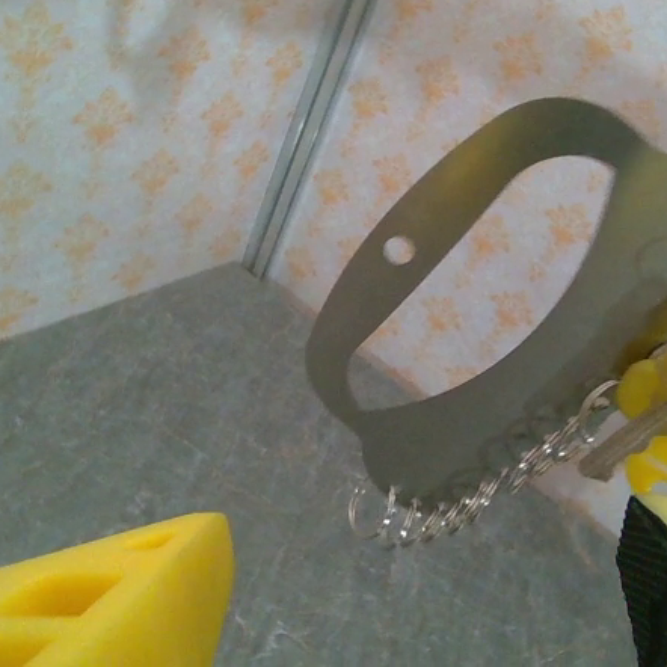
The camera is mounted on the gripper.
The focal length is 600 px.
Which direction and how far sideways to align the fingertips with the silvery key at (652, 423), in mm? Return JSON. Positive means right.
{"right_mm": 55}
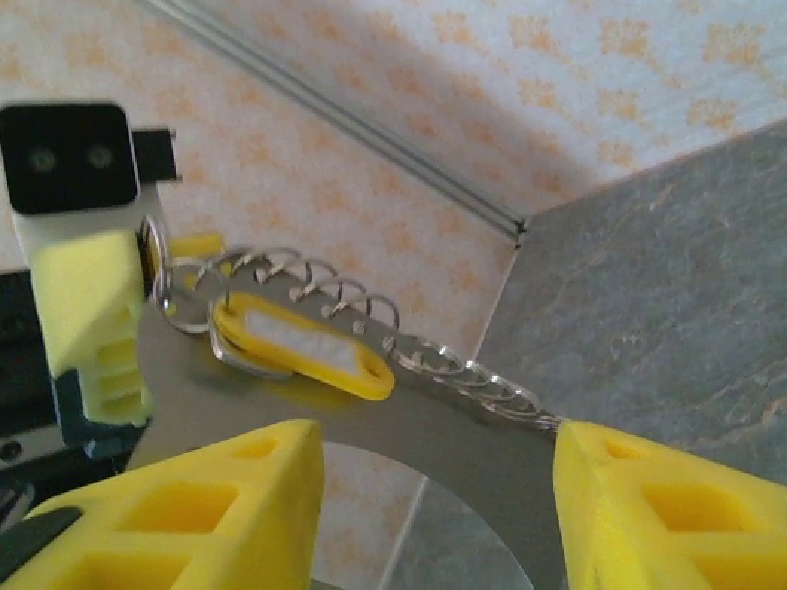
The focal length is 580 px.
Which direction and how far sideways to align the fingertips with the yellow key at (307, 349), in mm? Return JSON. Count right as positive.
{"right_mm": -34}
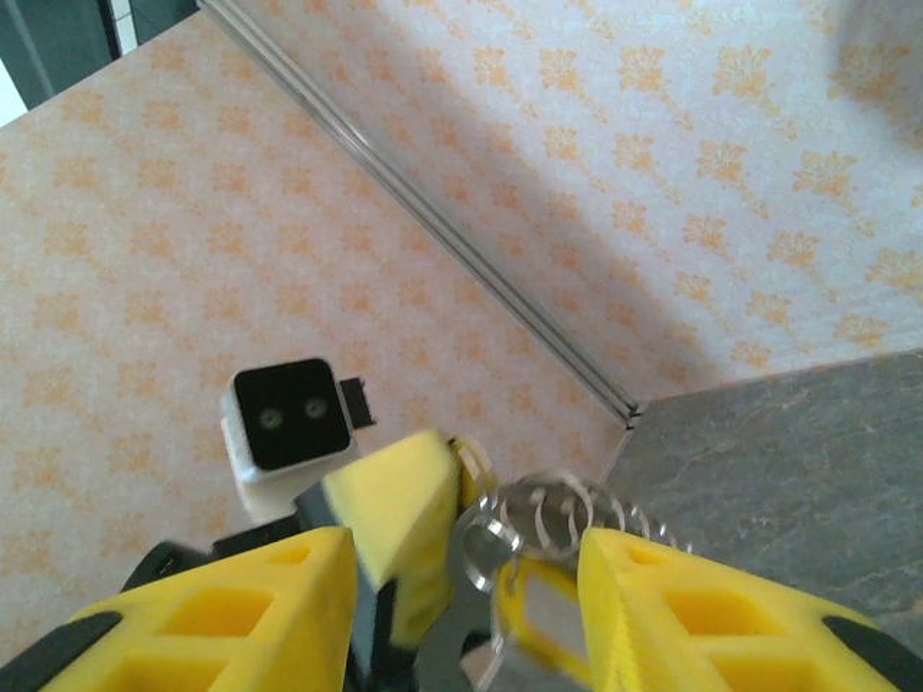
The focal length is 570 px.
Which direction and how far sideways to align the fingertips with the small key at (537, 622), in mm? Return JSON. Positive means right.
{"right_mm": 18}
